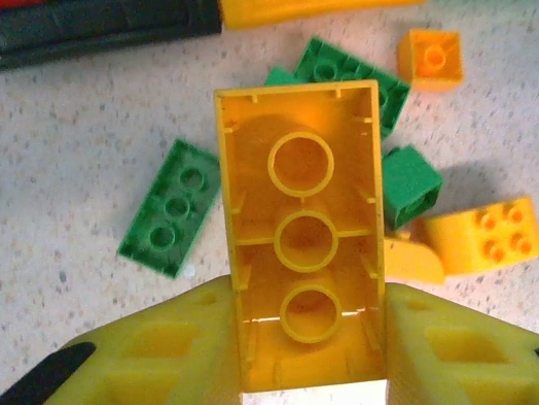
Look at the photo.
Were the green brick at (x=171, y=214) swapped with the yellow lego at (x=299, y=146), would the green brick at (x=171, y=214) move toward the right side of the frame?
yes
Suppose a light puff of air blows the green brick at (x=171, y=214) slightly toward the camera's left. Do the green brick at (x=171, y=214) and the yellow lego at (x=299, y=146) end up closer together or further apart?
further apart
